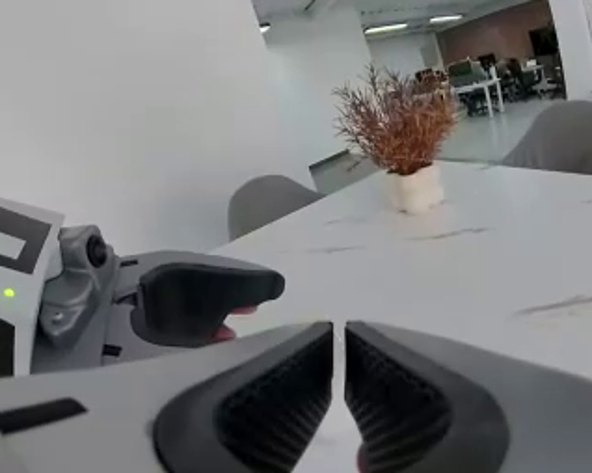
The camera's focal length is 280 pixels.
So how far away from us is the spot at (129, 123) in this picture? Estimated at 0.964 meters.
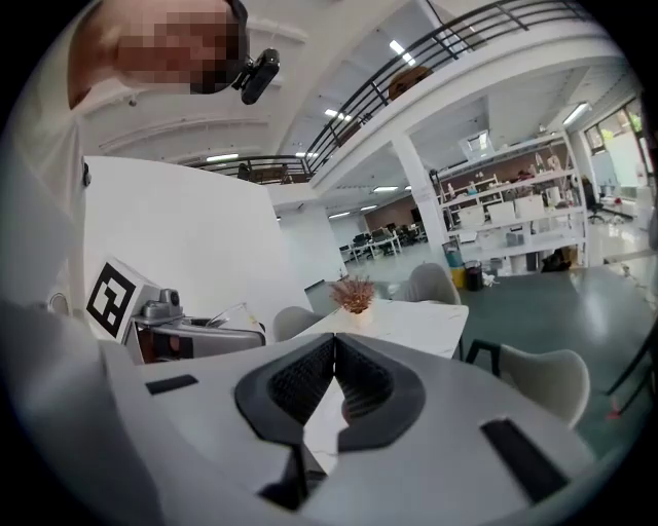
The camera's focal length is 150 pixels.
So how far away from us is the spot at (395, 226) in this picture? Estimated at 6.150 meters.
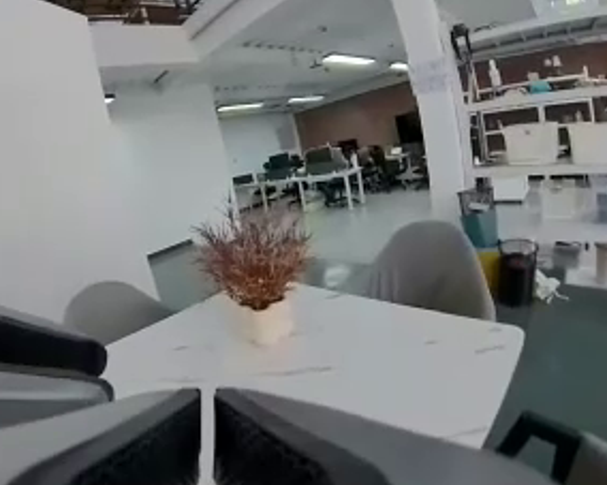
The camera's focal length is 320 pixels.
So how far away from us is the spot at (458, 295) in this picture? Estimated at 0.908 meters.
